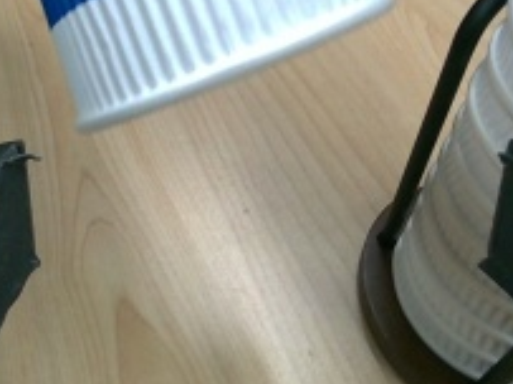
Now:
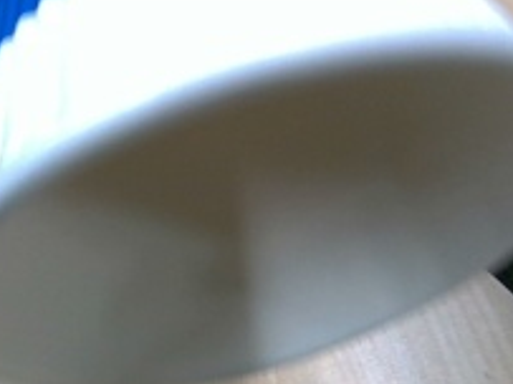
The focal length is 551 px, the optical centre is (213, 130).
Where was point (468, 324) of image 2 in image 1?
[292, 309]
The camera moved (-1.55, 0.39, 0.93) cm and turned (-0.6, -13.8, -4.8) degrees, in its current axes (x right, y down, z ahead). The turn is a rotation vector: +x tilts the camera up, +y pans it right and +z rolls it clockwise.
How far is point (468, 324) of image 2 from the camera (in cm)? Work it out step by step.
Match in image 1: (292, 309)
Lens distortion: small
Corrected for the turn = (292, 309) rotated by (0.6, 13.8, 4.8) degrees = (418, 326)
Parallax in x = 418 - 468 = -50 px
Pixels from centre = 418 - 213 = 205 px
Depth = (focal length × move right - pixels from centre × move ahead) / parallax = (551 × (-1.55) - 205 × 0.93) / (-50) = (-854.05 - 190.65) / (-50) = -1044.7 / (-50) = 20.9 cm
